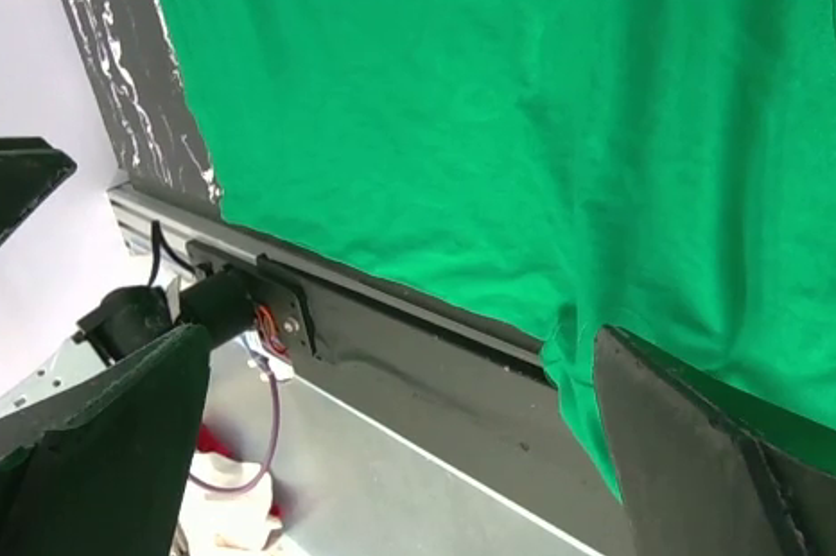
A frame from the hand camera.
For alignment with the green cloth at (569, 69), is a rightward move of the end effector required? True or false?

true

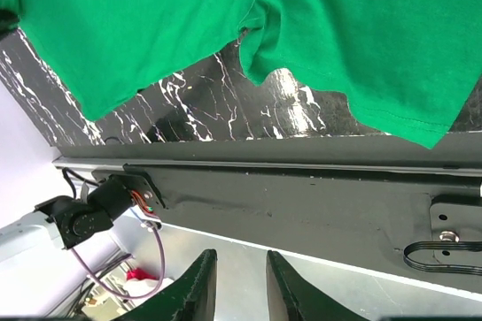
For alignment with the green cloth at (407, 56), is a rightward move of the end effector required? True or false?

true

